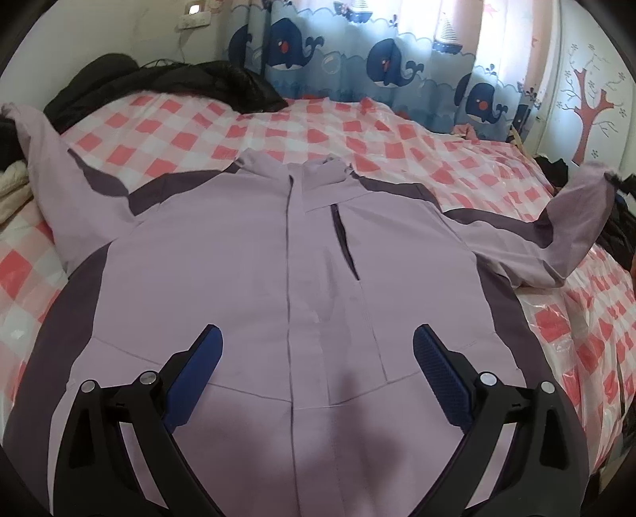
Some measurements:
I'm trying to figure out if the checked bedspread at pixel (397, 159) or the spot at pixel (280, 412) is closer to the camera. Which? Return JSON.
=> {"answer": "spot at pixel (280, 412)"}
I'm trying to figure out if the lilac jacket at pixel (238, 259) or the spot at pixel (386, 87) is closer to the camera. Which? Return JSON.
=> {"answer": "lilac jacket at pixel (238, 259)"}
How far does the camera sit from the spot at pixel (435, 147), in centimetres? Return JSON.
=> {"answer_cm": 66.9}
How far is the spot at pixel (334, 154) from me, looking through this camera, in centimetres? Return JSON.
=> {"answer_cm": 53.4}
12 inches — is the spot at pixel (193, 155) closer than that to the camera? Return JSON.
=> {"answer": false}
